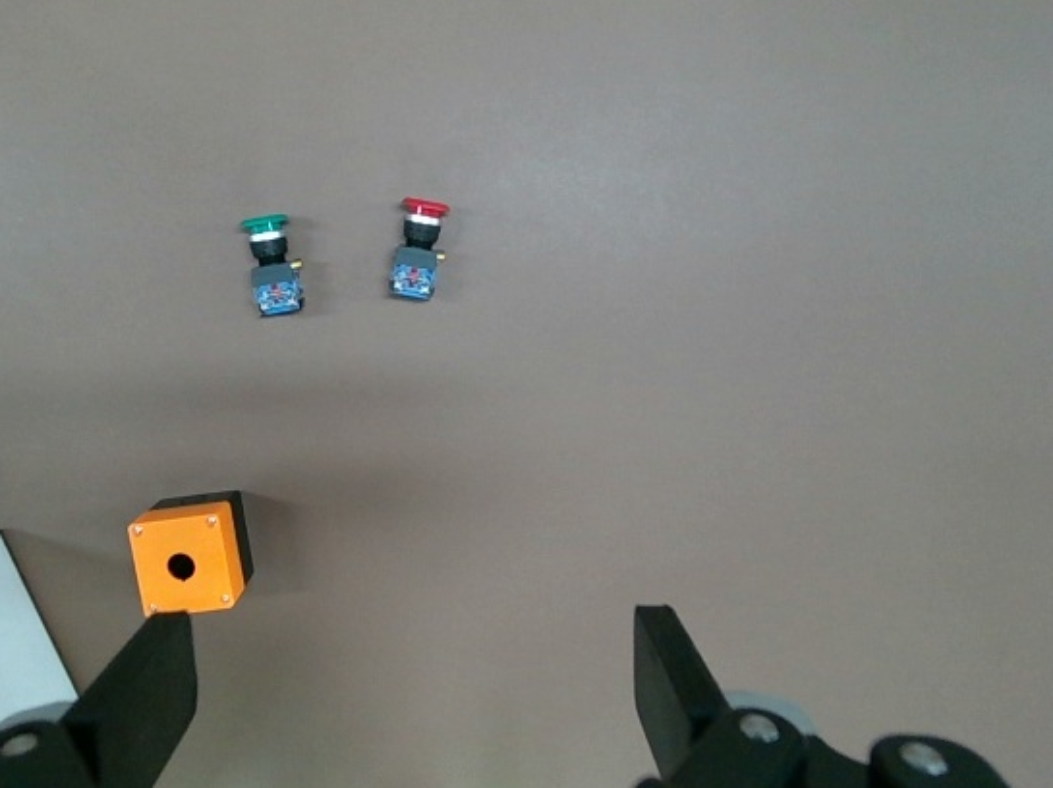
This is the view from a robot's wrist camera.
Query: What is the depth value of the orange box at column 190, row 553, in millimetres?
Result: 577 millimetres
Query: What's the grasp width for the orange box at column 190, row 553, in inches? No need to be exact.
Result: 3 inches
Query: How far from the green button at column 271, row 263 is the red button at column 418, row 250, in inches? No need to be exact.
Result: 5 inches
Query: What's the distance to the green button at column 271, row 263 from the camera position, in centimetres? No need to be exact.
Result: 60 centimetres
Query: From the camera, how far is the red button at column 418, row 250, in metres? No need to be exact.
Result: 0.59 metres
